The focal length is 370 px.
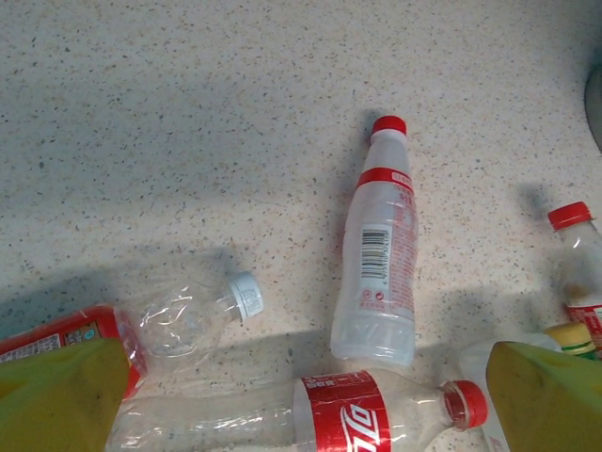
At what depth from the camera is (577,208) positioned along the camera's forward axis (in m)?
0.311

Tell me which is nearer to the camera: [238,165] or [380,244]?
[380,244]

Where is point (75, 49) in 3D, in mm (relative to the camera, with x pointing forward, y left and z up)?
(303, 188, 147)

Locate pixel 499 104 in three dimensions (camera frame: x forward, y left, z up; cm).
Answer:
(38.5, -21.0, 12.9)

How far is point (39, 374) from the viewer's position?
71 mm

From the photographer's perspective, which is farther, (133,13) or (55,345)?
(133,13)

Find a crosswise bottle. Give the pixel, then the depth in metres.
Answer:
(348,414), 0.210 metres

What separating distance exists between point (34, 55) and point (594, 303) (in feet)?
1.625

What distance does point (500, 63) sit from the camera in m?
0.403

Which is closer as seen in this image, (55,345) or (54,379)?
(54,379)

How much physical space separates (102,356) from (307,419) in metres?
0.157

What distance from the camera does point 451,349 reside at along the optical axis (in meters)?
0.298

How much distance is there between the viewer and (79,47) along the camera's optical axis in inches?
11.98

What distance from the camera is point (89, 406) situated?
0.080 meters

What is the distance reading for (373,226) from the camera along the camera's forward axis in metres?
0.257

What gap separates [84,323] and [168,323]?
0.065m

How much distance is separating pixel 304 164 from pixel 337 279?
0.102m

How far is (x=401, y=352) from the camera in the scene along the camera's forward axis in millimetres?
228
